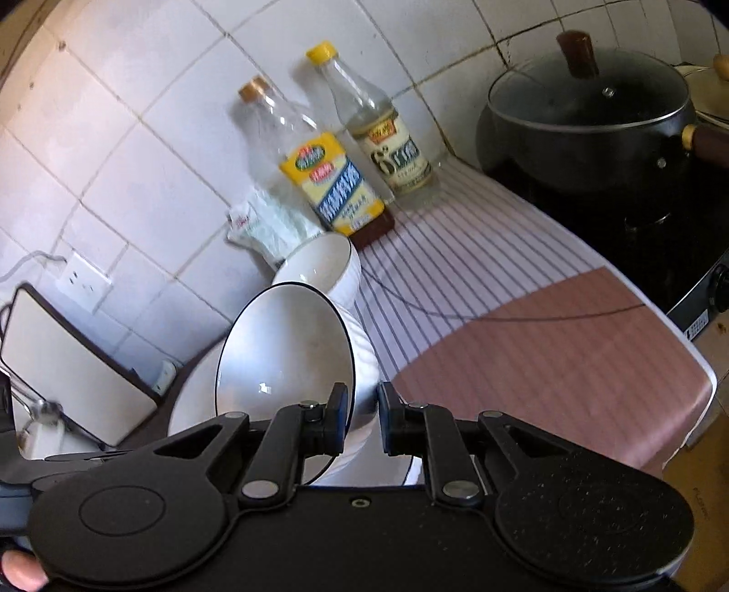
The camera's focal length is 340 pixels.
In the depth comparison of pixel (x=641, y=327) and pixel (x=125, y=256), the closer one is pixel (x=641, y=327).
Pixel (x=265, y=464) appears at a camera distance of 2.6 inches.
Of pixel (x=490, y=325) and pixel (x=513, y=185), the one in front from the camera's view is pixel (x=490, y=325).
Pixel (x=490, y=325) and pixel (x=513, y=185) sit about 9.1 inches from each other.
The direct distance between pixel (x=171, y=211) and pixel (x=408, y=198) works out to 12.9 inches.
Measured from the camera, pixel (x=408, y=198) is 16.5 inches away.
In this image, the depth of pixel (x=171, y=211) is roughly 15.9 inches.
